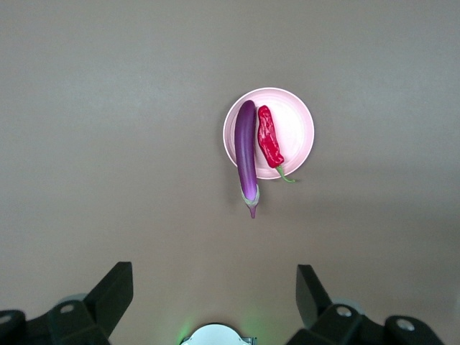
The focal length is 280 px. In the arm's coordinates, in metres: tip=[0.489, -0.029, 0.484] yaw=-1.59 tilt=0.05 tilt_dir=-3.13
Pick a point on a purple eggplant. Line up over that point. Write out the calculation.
Purple eggplant: at (245, 126)
Spot straight below the gripper: (227, 172)
Gap right in the image: about 0.040 m
Gap up in the image: about 0.104 m
Image right, in the arm's axes = (cos(yaw), sin(yaw)) = (cos(-1.59), sin(-1.59)) = (-0.019, -1.000)
Image up, in the arm's axes = (-sin(yaw), cos(yaw)) = (1.000, -0.019)
Move = gap right * image right + gap up * image up = 0.040 * (-0.019, -1.000) + 0.104 * (1.000, -0.019) = (0.103, -0.042) m
New position = tip + move = (0.489, -0.029) + (0.103, -0.042) = (0.592, -0.071) m
Length of the move = sqrt(0.103^2 + (-0.042)^2) = 0.111 m
Lined up before the move (within 0.02 m)? 0.111 >= 0.02, so no
